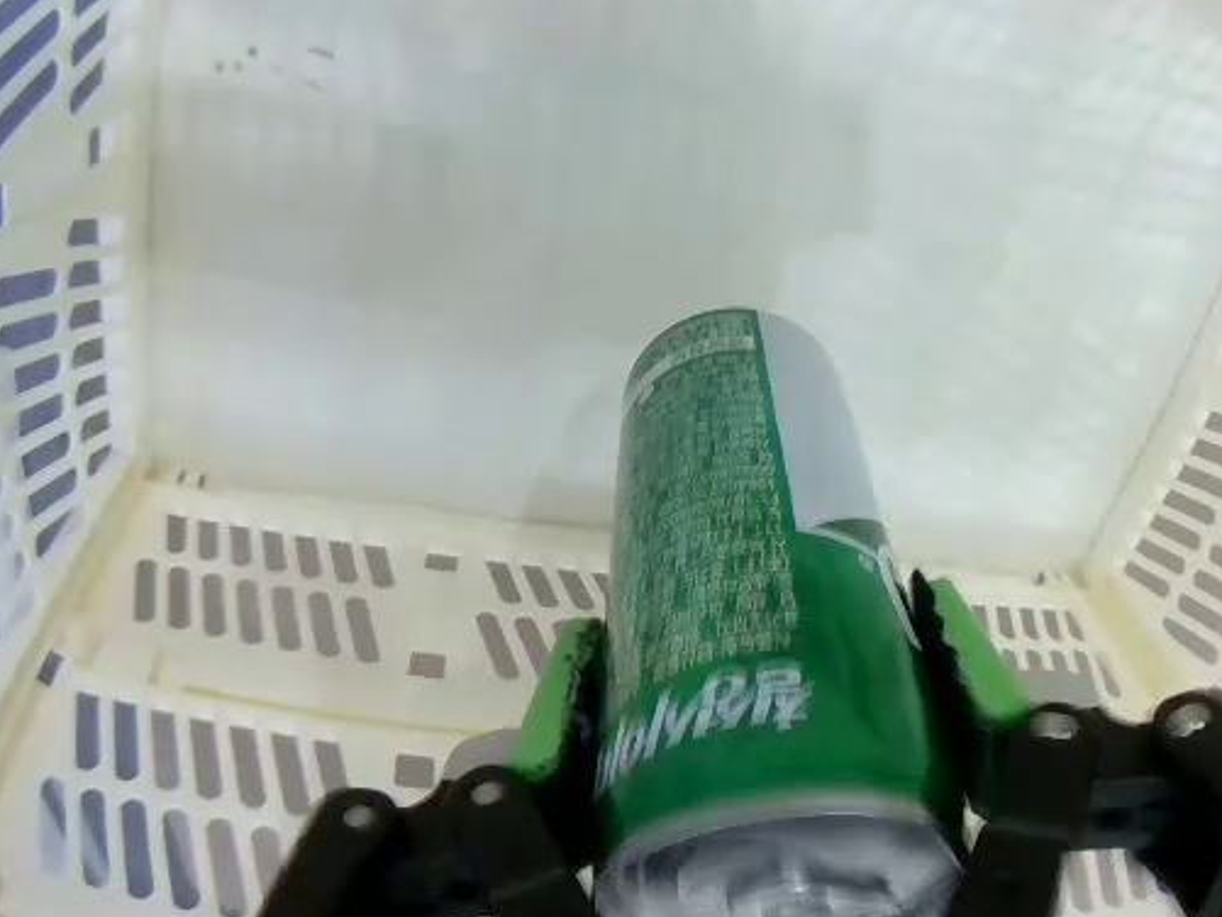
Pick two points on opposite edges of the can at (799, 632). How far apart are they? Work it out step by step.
True size ≈ 4.6 cm
Edges: (611, 632), (911, 632)
Size in the image = 911 - 611 = 300 px
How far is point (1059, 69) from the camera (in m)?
0.243
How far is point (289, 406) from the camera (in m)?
0.257
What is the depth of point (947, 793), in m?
0.104
